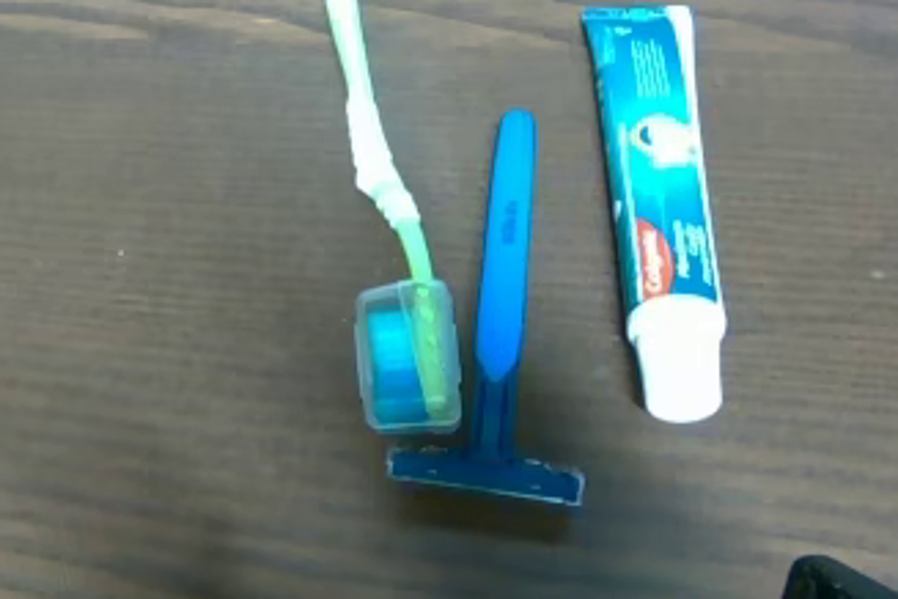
true width of the toothpaste tube: 0.021 m
